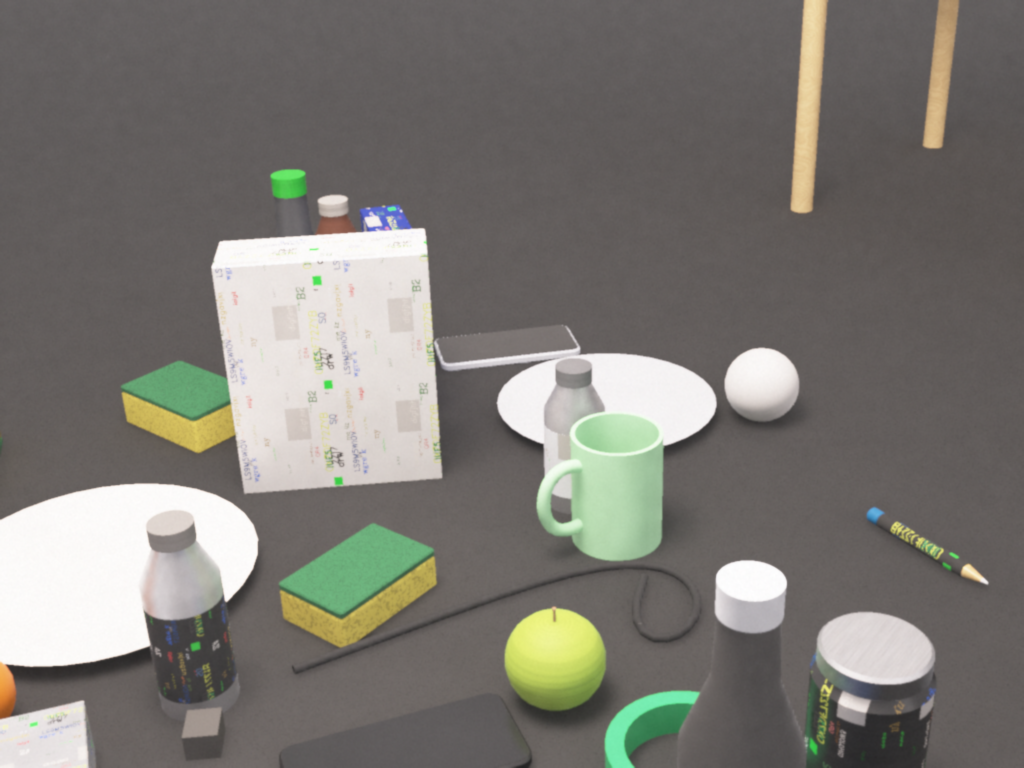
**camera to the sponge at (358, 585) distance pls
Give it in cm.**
91.6 cm

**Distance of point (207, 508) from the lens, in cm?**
105.4 cm

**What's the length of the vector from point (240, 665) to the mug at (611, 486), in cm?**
29.7 cm

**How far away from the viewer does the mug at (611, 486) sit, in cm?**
96.2 cm

